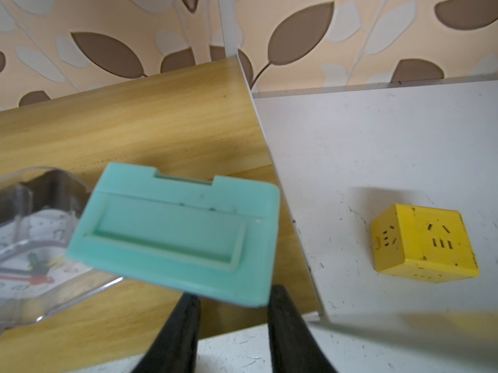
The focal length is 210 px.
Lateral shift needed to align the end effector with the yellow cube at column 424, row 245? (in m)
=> right 0.183
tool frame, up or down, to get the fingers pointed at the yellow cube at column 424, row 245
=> down
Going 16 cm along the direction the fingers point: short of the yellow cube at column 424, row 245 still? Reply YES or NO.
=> NO
